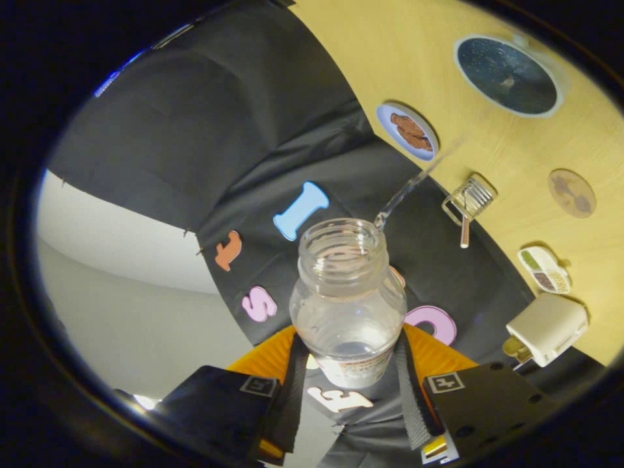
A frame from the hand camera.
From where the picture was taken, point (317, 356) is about 4 inches away.
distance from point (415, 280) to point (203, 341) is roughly 84 inches
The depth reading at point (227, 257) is 50 inches.
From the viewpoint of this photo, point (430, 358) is 3 inches away.
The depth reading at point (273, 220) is 42 inches.
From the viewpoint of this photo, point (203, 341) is 68 inches away.
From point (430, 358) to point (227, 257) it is 52 inches.
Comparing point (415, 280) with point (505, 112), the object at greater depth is point (415, 280).
